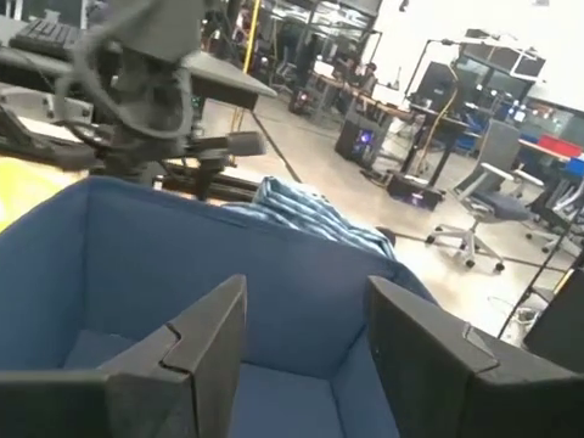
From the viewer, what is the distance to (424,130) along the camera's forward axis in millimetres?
3976

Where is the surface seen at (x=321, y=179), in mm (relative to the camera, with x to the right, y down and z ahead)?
(282, -380, 3827)

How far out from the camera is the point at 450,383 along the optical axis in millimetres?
69

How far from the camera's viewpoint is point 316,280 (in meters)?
0.319

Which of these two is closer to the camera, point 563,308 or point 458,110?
point 563,308

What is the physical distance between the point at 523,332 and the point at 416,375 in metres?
2.805

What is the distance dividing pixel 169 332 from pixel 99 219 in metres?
0.243

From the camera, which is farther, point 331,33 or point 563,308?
point 331,33

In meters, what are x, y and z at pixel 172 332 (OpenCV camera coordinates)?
(-0.021, 0.020, 0.069)

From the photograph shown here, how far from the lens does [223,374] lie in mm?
74

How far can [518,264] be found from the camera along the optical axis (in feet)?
11.805

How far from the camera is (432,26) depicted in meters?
4.649

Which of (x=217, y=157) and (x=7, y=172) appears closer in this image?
(x=217, y=157)

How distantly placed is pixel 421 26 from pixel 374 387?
17.050 ft

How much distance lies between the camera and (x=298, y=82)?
207.10 inches

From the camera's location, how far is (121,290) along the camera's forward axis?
0.301m

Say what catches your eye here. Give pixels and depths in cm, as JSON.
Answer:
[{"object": "hollow", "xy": [133, 303], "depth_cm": 30.6}]

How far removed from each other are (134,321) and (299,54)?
5276 mm
